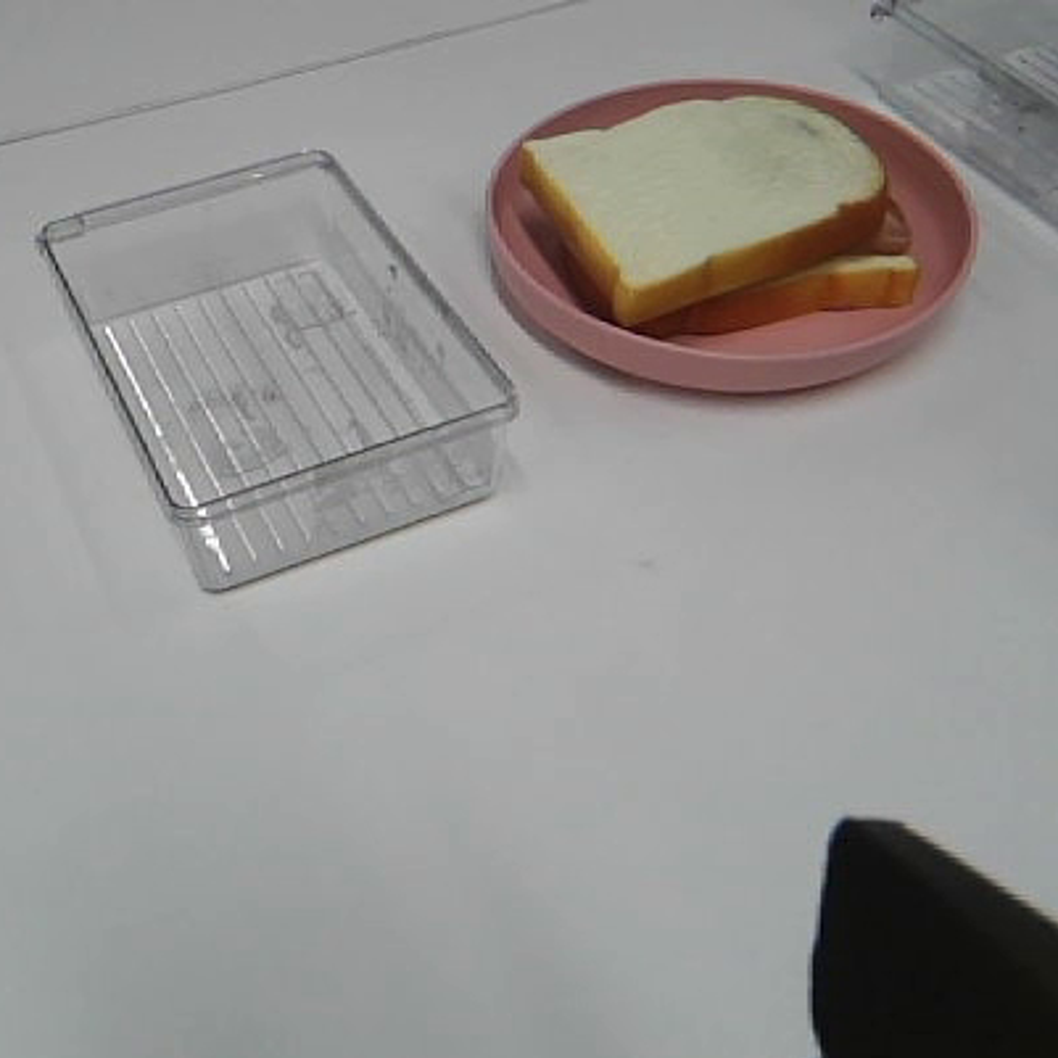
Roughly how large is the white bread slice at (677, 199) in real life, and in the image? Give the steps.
True size: about 13.4 cm
Opposite edges: (566, 239), (855, 137)
Size in pixels = sqrt((855 - 566)^2 + (239 - 137)^2) = 306 px
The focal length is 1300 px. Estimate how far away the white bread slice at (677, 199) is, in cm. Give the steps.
Depth = focal length * true size / size in pixels = 1300 * 13.4 / 306 = 56.9 cm
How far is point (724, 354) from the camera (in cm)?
51.7
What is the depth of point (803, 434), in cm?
52.2
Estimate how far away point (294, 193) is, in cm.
58.3
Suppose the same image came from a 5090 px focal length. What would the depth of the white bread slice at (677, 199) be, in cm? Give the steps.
Depth = focal length * true size / size in pixels = 5090 * 13.4 / 306 = 222.9 cm
